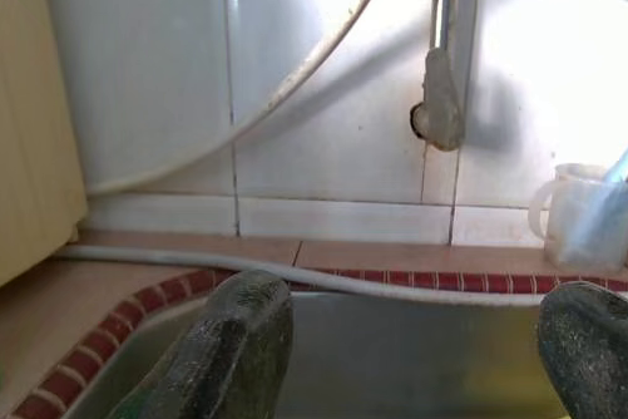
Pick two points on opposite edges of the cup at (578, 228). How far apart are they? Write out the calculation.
Actual size ~ 8.9 cm
Endpoints: (567, 268), (597, 166)
Size in pixels = sqrt((597 - 567)**2 + (268 - 166)**2) = 106 px
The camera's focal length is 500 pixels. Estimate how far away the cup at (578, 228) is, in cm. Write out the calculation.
Depth = focal length * actual size / size in pixels = 500 * 8.9 / 106 = 42.0 cm
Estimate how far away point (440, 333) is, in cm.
39.0
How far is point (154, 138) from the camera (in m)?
0.412
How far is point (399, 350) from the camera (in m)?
0.395
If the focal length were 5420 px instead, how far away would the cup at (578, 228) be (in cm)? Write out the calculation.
Depth = focal length * actual size / size in pixels = 5420 * 8.9 / 106 = 455.1 cm
